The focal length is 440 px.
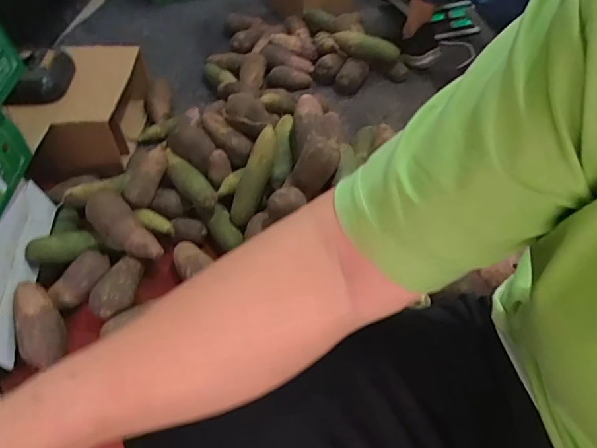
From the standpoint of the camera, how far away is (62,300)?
2.629 feet

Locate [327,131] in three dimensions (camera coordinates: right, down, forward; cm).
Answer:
(6.0, -19.6, 94.5)

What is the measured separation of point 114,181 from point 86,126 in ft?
0.525

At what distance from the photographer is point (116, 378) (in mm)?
214

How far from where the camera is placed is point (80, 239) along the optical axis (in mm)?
860

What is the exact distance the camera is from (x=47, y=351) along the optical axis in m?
0.712

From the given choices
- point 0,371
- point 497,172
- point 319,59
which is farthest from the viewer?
point 319,59

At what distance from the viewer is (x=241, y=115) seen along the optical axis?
97.7cm

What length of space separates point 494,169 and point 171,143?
895 millimetres

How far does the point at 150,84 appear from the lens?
1.276 meters

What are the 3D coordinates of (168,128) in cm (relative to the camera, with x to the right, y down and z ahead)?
(-35.1, -25.8, 117.8)

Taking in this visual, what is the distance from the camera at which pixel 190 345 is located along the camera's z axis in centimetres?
22.5

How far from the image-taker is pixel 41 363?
715mm

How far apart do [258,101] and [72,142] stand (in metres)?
0.446

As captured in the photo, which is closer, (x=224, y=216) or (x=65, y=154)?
(x=224, y=216)

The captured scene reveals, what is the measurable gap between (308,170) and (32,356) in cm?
57.1

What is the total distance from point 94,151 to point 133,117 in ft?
1.078

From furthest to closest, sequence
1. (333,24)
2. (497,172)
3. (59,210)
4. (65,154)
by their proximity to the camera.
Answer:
(333,24)
(65,154)
(59,210)
(497,172)

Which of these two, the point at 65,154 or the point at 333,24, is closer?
the point at 65,154

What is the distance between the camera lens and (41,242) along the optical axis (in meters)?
0.828

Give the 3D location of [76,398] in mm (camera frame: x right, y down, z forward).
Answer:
(-108, 84, 209)

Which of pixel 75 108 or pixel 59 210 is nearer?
pixel 59 210

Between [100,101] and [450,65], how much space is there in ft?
3.551
